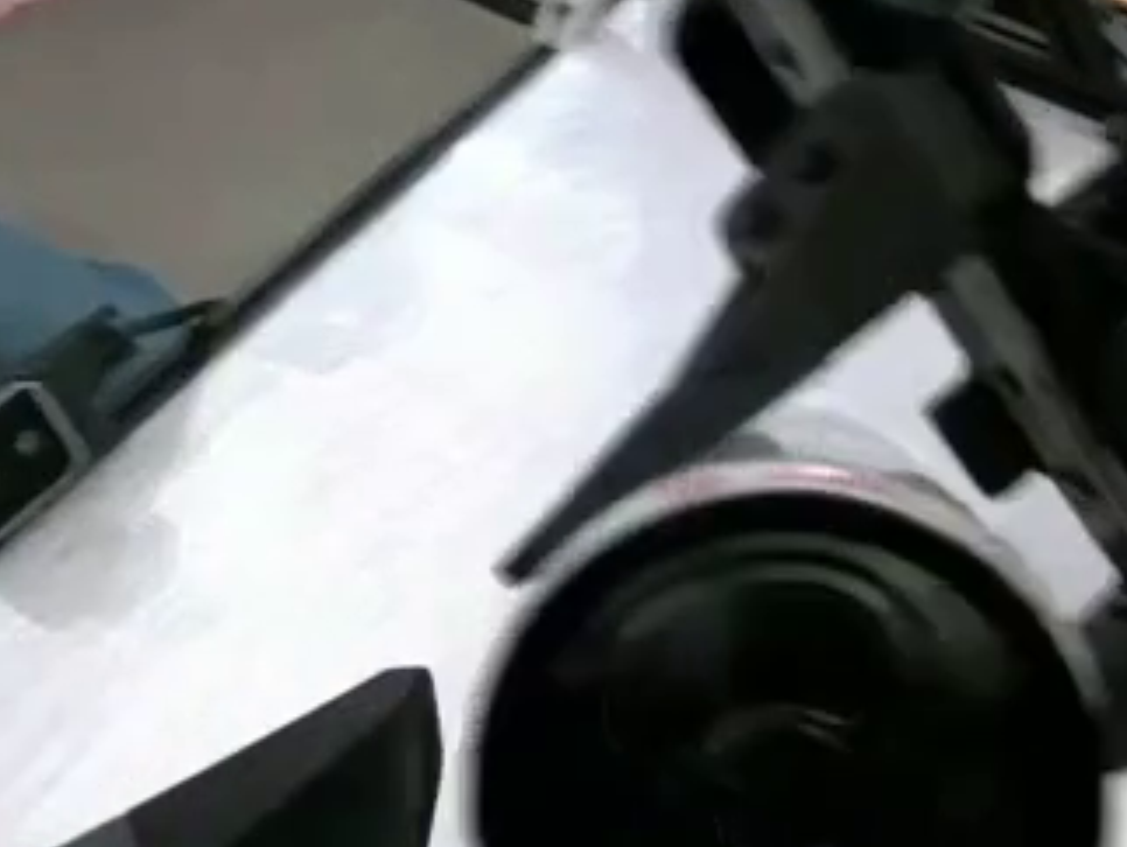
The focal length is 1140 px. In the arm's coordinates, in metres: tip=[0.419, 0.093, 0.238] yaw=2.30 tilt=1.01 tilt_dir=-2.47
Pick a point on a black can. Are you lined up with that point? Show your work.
Black can: at (789, 750)
Spot straight below the gripper: (820, 737)
Gap right in the image ≈ -0.005 m
Gap up in the image ≈ -0.005 m
Image right, in the arm's axes = (cos(yaw), sin(yaw)) = (cos(2.30), sin(2.30)) = (-0.666, 0.746)
Image up, in the arm's axes = (-sin(yaw), cos(yaw)) = (-0.746, -0.666)
Move = gap right × image right + gap up × image up = -0.005 × (-0.666, 0.746) + (-0.005) × (-0.746, -0.666) = (0.007, 0.000) m
Target = tip + move = (0.419, 0.093) + (0.007, 0.000) = (0.426, 0.093) m
Length of the move = √(0.007² + 0.000²) = 0.007 m
Lined up (within 0.02 m)? 0.007 < 0.02, so yes
